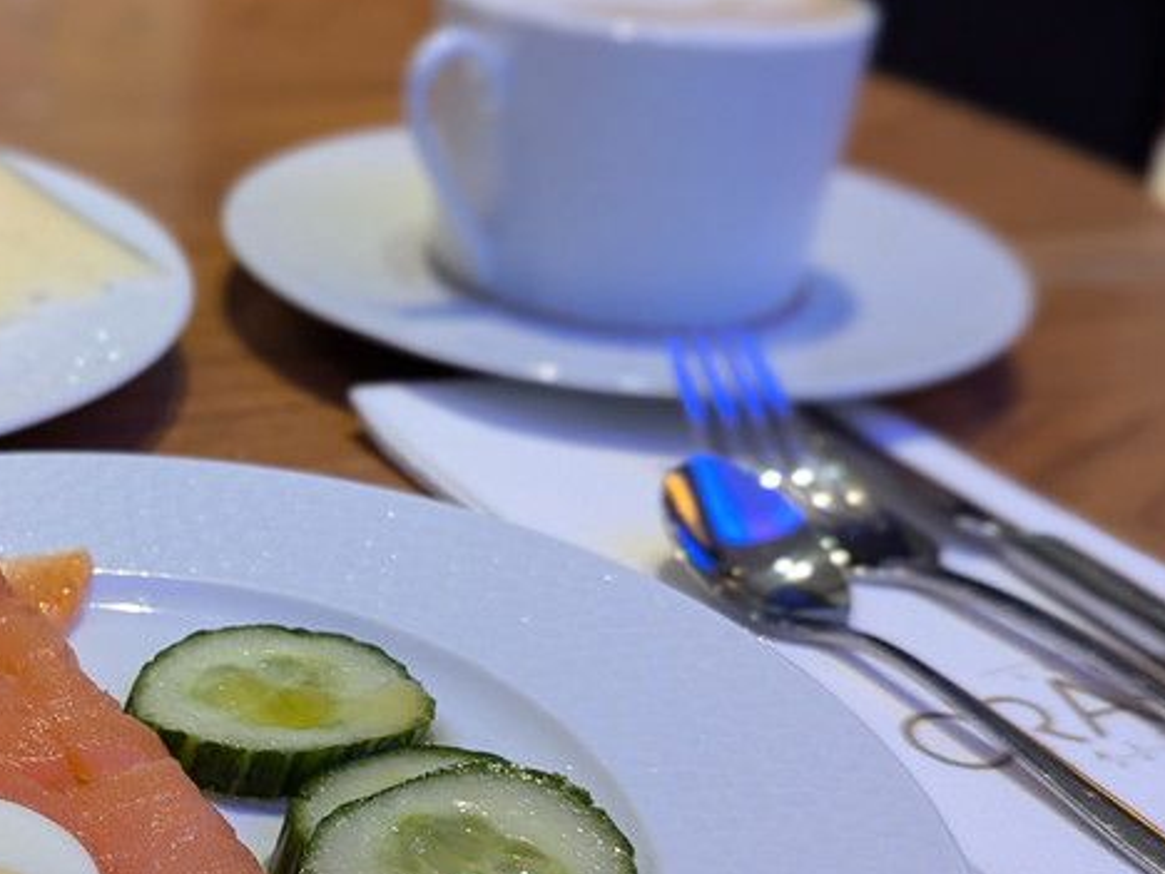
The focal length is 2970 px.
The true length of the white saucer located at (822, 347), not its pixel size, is 161 mm.
